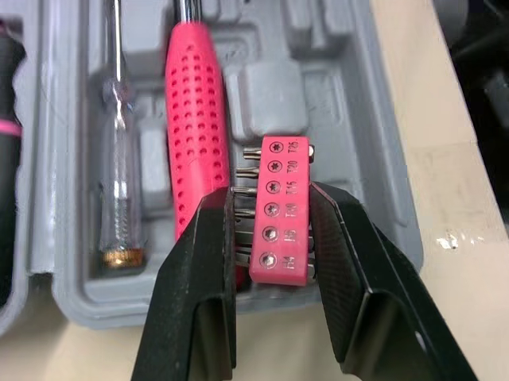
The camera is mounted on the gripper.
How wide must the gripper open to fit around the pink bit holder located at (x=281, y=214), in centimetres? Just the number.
1.6

